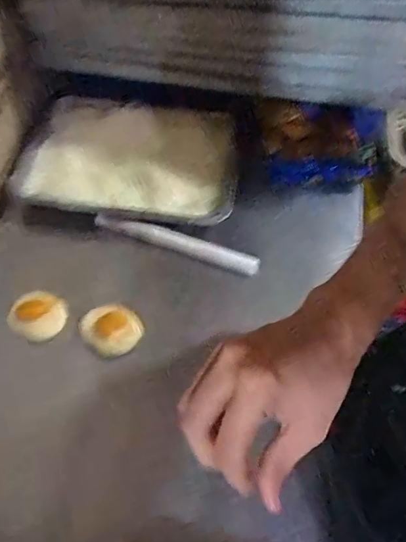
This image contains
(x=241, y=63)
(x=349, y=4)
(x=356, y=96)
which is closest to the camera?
(x=349, y=4)

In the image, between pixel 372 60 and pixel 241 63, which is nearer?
pixel 372 60

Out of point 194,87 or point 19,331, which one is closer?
point 19,331

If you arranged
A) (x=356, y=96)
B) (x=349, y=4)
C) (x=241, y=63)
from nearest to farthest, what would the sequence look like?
(x=349, y=4)
(x=356, y=96)
(x=241, y=63)

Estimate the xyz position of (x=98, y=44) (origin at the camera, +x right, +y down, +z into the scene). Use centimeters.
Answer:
(-17.2, -37.2, 79.5)

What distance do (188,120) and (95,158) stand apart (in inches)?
7.05

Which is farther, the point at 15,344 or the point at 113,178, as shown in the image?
the point at 113,178

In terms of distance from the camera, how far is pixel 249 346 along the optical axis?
0.944 feet

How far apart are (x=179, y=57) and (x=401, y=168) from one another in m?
0.460

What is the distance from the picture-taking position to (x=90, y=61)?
0.789 m

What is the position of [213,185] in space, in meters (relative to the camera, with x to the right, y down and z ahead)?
(0.016, -0.136, 0.768)

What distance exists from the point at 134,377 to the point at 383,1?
57.2cm

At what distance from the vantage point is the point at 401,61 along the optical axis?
65.4 centimetres

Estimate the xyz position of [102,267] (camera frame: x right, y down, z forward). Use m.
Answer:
(-0.151, -0.005, 0.718)

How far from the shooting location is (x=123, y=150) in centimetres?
80.4

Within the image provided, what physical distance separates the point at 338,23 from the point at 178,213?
1.075 feet

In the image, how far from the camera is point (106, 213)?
28.42 inches

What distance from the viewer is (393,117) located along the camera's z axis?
852 millimetres

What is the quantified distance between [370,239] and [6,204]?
0.586 metres

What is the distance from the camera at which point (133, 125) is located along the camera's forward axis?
816 mm

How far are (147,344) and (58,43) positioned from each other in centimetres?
47.5

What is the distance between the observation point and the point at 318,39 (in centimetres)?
65.5

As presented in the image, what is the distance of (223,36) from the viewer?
72.3 cm
